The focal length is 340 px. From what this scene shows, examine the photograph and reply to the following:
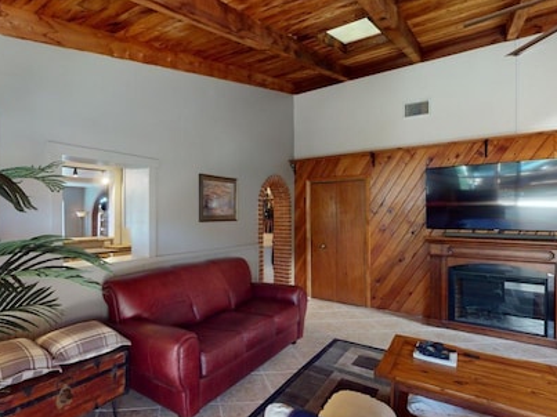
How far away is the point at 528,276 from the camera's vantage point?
13.8 ft

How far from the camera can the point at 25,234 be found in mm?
2186

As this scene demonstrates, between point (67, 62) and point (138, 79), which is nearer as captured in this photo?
point (67, 62)

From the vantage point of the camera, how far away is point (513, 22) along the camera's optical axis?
12.8ft

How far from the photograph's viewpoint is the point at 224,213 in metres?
4.19

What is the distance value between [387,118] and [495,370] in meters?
3.40

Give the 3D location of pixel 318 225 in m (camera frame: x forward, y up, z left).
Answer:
(5.49, -0.28, -0.55)

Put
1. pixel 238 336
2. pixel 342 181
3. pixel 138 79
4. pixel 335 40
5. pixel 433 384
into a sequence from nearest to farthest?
pixel 433 384 → pixel 238 336 → pixel 138 79 → pixel 335 40 → pixel 342 181

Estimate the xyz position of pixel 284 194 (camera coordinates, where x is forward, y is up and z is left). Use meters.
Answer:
(5.53, 0.23, -0.02)

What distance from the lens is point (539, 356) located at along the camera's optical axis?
3796 mm

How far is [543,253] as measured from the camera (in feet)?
13.5

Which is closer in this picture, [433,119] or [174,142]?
[174,142]

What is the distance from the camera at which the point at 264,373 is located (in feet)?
9.74

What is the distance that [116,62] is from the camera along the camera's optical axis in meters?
2.89

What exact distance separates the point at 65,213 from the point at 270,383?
3586mm

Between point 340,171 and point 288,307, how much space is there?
2.55 m

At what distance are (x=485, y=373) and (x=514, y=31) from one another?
354 cm

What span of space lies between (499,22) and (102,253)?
4.93 meters

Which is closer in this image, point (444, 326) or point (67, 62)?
point (67, 62)

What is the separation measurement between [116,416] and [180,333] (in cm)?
74

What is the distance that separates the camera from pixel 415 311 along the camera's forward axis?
4831 millimetres

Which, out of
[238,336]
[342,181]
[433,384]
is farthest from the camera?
[342,181]

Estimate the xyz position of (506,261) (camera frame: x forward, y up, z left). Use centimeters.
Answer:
(424, -59, -240)
